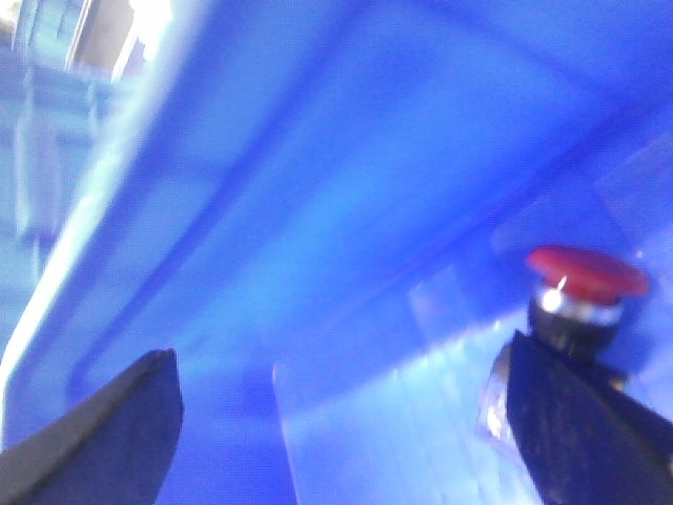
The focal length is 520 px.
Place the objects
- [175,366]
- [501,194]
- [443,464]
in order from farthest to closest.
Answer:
[443,464] → [501,194] → [175,366]

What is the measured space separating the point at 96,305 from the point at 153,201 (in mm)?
79

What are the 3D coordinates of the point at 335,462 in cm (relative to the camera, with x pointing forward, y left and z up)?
(30.7, -0.2, -13.1)

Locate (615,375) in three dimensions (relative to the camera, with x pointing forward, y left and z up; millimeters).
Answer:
(188, -101, -48)

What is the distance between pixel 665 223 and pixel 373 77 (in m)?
0.121

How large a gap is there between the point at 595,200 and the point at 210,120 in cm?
15.1

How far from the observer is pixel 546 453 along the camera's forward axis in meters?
0.099

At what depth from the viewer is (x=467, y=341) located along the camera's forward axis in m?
0.248

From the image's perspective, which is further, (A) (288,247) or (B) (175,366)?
(A) (288,247)

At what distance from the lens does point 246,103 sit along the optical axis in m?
0.137

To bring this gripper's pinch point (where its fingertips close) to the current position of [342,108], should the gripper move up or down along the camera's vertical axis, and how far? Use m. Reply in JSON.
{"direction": "up", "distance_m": 0.070}

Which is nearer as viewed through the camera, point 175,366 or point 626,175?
point 175,366

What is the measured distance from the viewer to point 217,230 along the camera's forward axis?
0.190 metres

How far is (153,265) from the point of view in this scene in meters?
0.199

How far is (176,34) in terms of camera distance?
0.114 meters

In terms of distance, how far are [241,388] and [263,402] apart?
0.018 m

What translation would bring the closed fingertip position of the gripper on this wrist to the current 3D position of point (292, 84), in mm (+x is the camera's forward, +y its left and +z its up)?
(19, 14, 72)

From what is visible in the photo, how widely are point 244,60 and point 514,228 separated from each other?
0.501 feet

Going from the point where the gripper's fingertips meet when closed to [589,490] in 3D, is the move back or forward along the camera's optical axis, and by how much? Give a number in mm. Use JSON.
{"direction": "back", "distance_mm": 33}

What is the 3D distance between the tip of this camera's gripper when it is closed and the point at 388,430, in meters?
0.180

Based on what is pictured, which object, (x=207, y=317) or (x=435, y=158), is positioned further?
(x=207, y=317)

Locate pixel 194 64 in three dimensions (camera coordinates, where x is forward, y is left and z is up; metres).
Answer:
(0.122, 0.033, 0.041)

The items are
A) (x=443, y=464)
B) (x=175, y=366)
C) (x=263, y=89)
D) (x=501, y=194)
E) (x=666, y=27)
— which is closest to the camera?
(x=175, y=366)

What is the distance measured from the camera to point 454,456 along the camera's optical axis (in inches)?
9.77

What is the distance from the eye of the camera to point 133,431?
92 millimetres

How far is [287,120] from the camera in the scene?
0.481 ft

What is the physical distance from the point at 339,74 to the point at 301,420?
25.6cm
